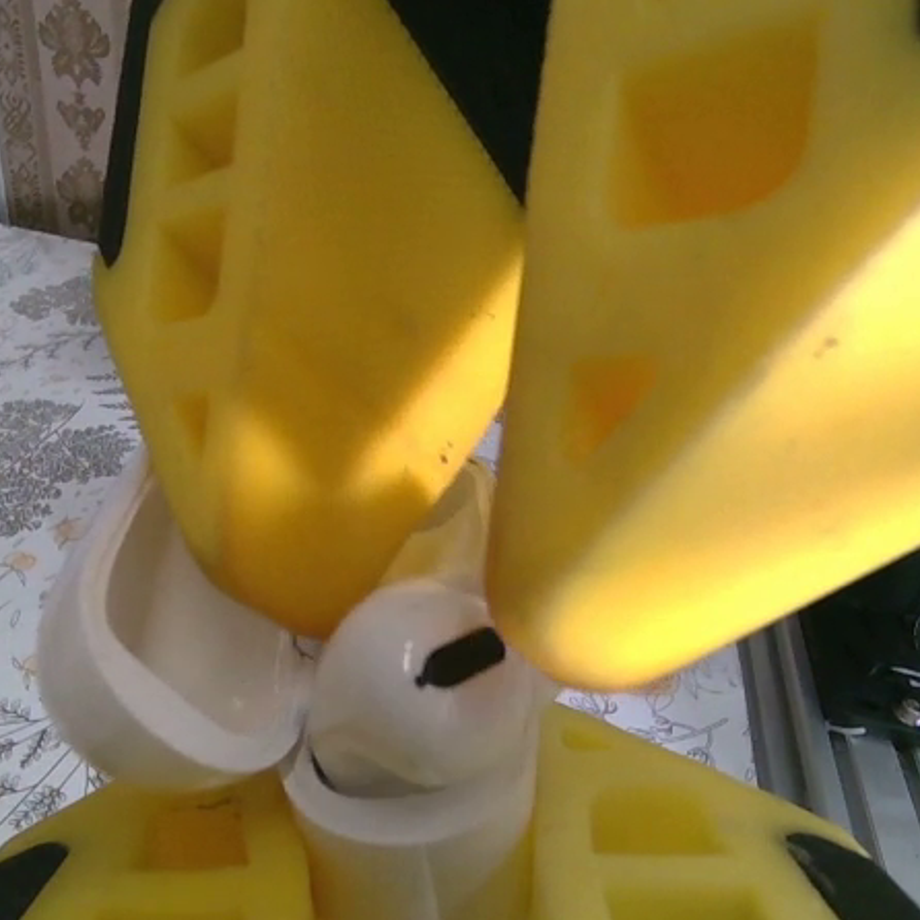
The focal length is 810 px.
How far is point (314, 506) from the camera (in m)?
0.067
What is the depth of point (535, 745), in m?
0.063
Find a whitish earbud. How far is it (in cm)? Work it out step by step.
Position in the image: (425, 702)
Edge pixels: (391, 586), (445, 785)
Size in the image = sqrt((445 - 391)^2 + (785 - 586)^2) = 206 px
Actual size: about 1.5 cm
Depth = focal length * actual size / size in the image = 810 * 1.5 / 206 = 5.9 cm
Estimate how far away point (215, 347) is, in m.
0.064
